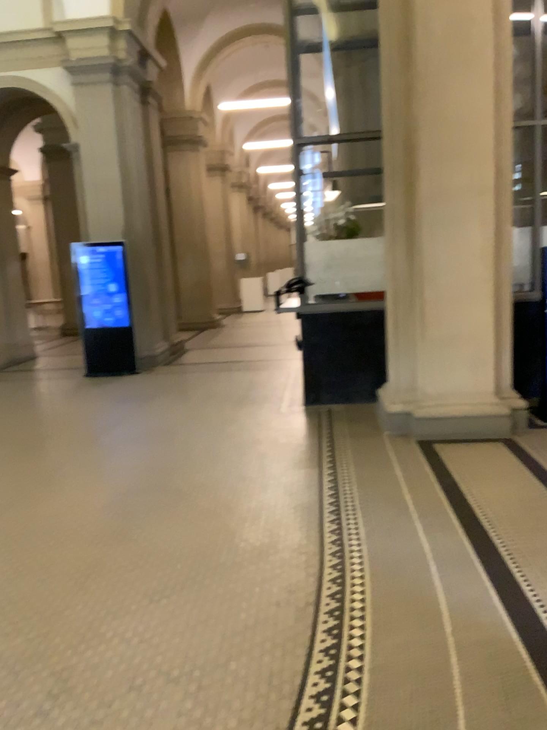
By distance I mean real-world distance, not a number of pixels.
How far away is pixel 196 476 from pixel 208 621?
172 centimetres

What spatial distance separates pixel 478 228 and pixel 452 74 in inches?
43.5

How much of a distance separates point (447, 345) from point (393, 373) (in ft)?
1.55

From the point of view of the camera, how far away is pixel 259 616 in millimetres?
2457

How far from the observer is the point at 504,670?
6.82ft

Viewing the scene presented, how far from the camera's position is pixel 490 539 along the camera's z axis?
299 centimetres

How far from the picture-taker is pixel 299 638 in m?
2.30

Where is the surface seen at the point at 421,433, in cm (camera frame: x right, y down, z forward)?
(113, 54, 469)

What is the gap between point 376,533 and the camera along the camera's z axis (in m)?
3.12

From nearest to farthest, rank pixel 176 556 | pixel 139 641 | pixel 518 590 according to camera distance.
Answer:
pixel 139 641 → pixel 518 590 → pixel 176 556

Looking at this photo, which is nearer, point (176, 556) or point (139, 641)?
point (139, 641)

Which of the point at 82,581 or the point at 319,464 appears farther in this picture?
the point at 319,464

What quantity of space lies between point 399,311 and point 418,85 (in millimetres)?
1651

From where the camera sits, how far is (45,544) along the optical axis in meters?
3.22

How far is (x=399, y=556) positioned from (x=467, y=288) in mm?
2428

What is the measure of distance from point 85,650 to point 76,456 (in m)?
2.53

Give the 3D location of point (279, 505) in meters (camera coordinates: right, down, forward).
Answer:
(0.03, 0.82, 3.55)

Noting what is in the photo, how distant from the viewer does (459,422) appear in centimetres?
466

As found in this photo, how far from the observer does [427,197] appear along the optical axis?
14.8 ft

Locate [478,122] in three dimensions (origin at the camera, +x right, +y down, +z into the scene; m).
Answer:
(1.47, -1.73, 4.39)

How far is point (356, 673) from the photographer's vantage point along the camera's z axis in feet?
6.88

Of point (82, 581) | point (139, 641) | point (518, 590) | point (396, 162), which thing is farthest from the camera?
point (396, 162)
